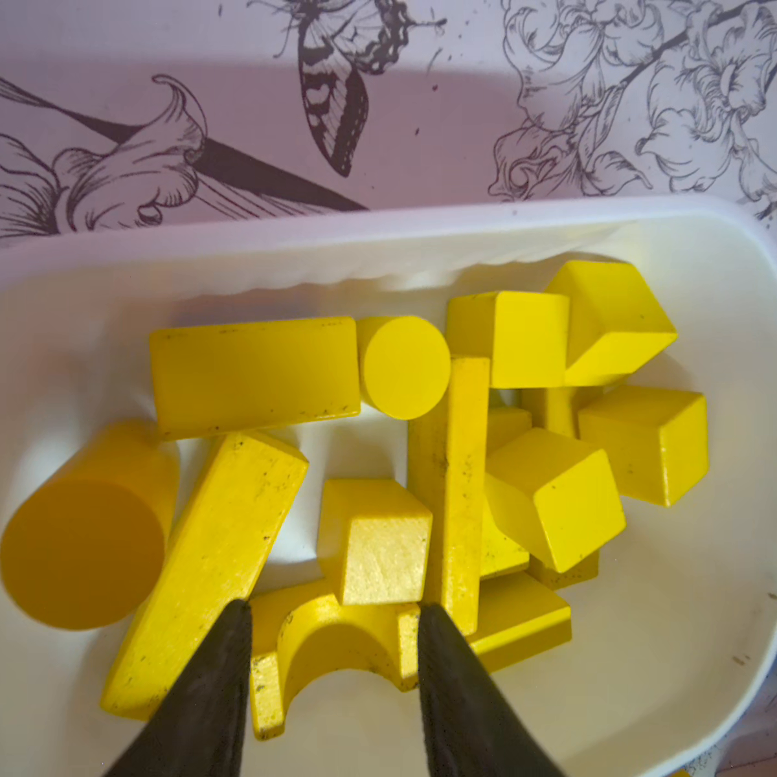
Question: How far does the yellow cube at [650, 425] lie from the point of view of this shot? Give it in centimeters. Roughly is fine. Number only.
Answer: 15

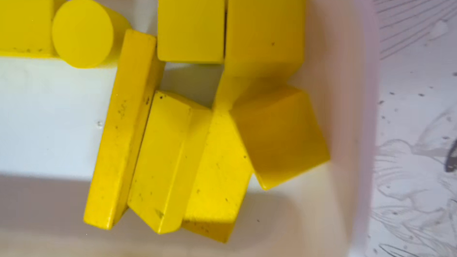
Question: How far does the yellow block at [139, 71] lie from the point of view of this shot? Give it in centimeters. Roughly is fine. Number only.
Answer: 15

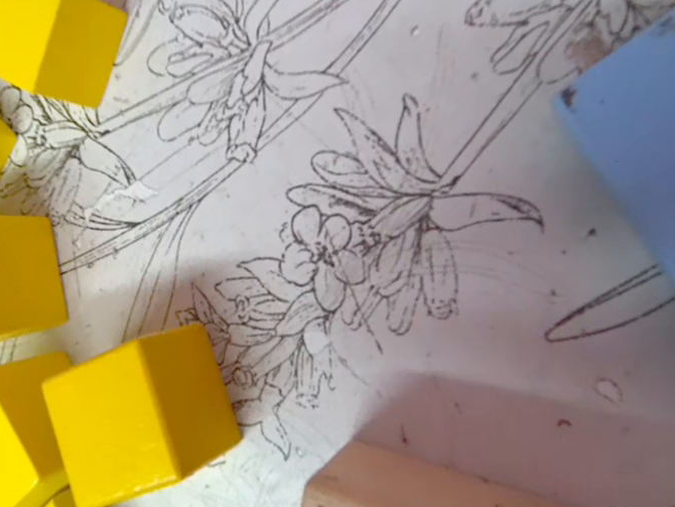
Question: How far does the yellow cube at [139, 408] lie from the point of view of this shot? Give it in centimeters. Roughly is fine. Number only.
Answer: 14

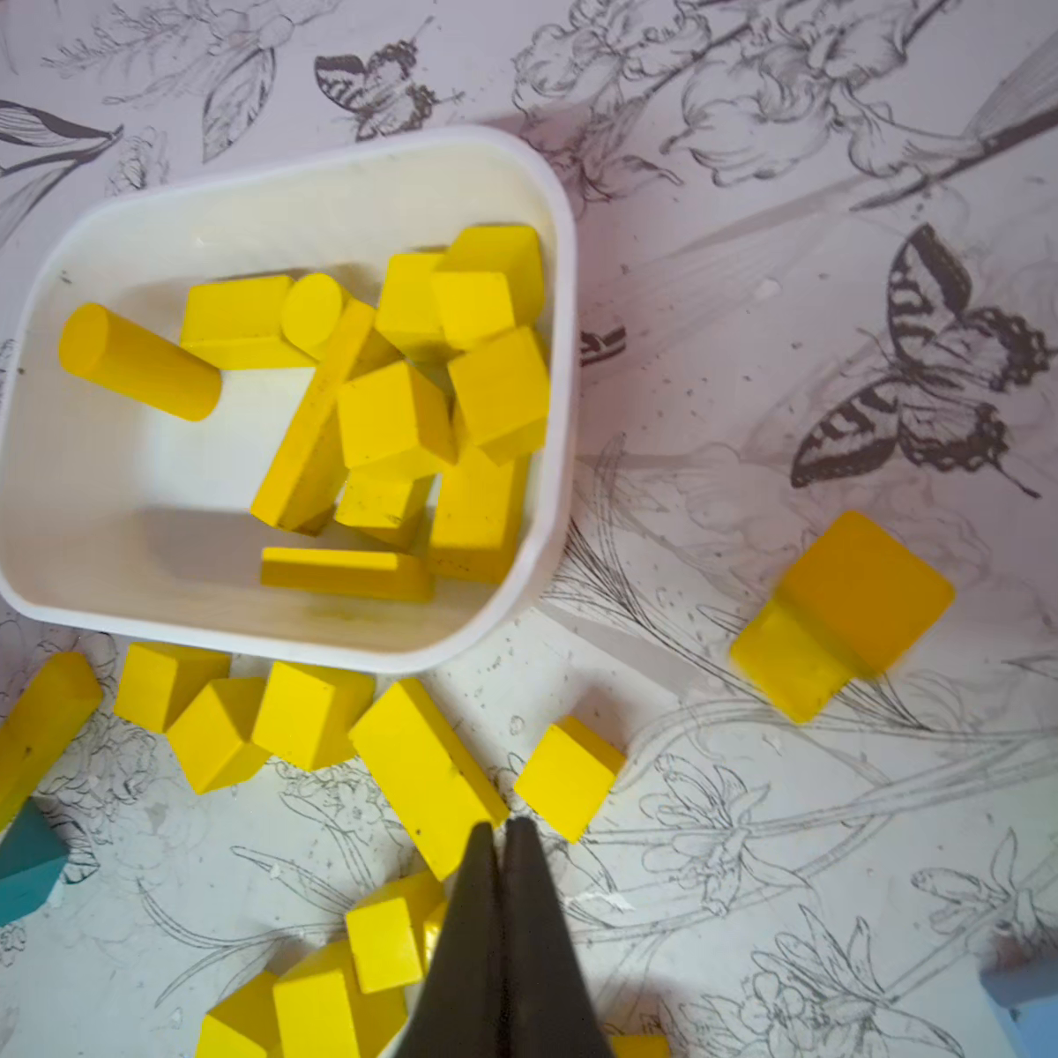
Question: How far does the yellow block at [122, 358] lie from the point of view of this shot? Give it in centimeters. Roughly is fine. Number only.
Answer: 25

